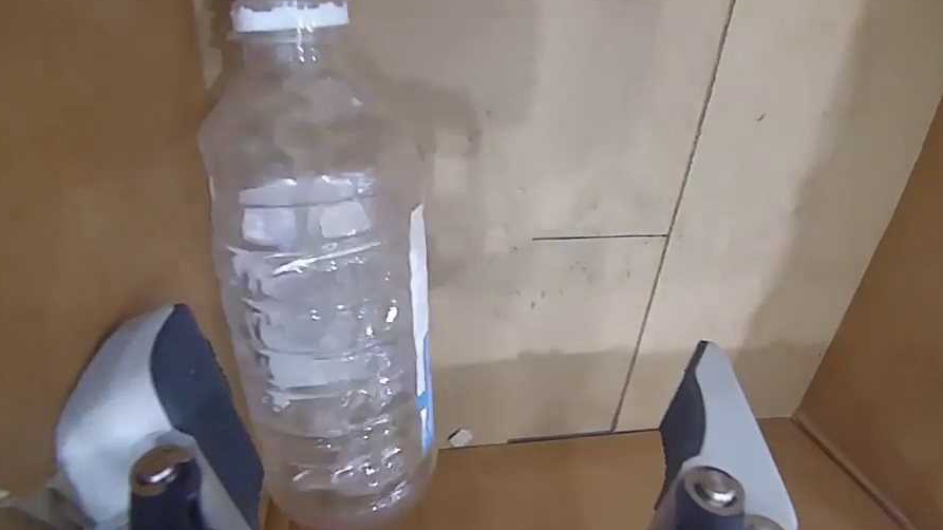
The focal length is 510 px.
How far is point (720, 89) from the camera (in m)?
0.183
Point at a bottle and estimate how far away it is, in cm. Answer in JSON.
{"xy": [313, 172], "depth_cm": 13.0}
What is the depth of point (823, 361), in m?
0.264
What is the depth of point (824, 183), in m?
0.210
